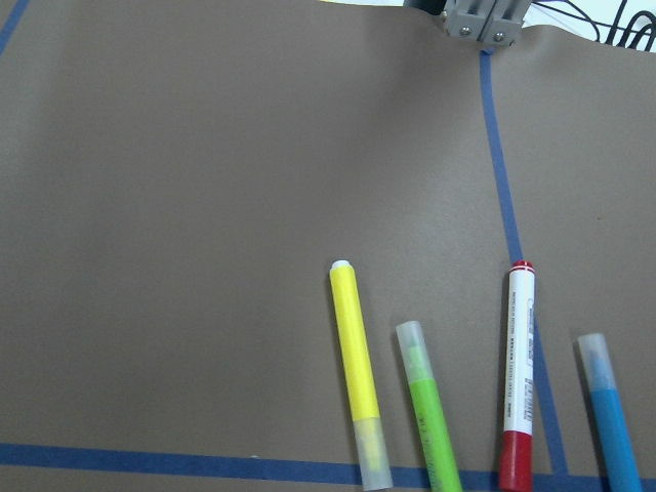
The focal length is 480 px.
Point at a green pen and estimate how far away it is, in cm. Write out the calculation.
Location: (434, 435)
Opposite edges: (414, 411), (441, 405)
Apparent size = √((441 − 414)² + (411 − 405)²) = 28 px
Physical size ≈ 1.6 cm
Depth = focal length × physical size ÷ apparent size = 480 × 1.6 ÷ 28 = 27.4 cm
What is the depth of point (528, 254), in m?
0.355
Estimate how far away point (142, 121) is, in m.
0.383
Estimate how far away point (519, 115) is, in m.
0.412
